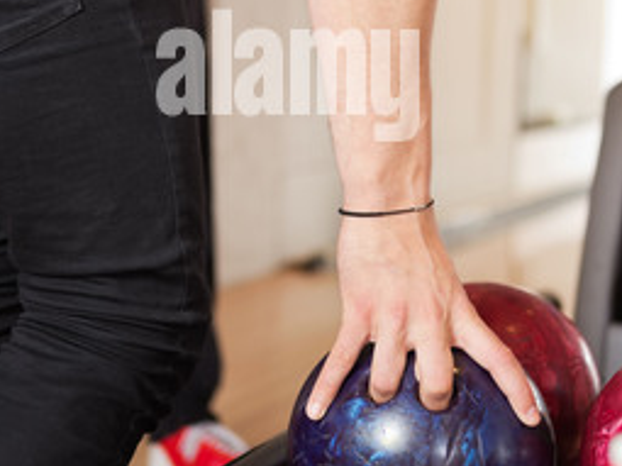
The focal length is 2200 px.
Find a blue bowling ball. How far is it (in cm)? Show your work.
Location: (420, 442)
Endpoints: (289, 435), (554, 452)
Span in the image = √((554 - 289)² + (452 - 435)²) = 266 px
Actual span ≈ 21.5 cm
Distance = focal length × actual span / span in the image = 2200 × 21.5 / 266 = 177.8 cm
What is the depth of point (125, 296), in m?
1.68
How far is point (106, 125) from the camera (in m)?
1.66
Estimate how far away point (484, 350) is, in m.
1.78
